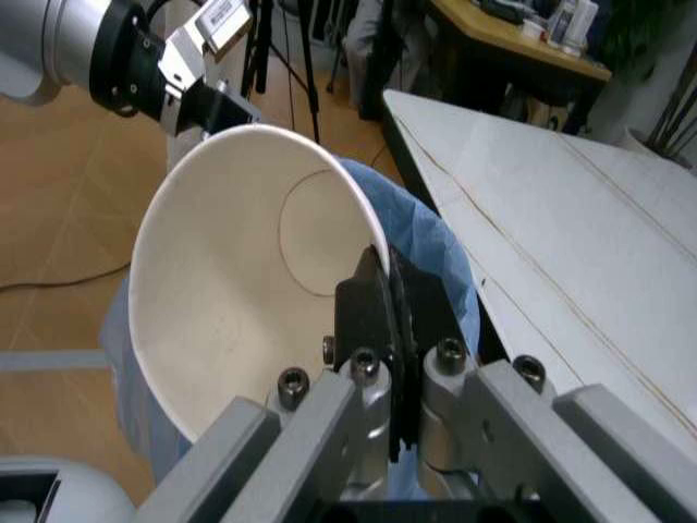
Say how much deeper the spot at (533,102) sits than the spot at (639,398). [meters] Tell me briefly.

It's 1.87 metres farther away.

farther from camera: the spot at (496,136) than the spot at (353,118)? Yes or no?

No

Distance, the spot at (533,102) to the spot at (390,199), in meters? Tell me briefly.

Estimated: 2.31 metres.

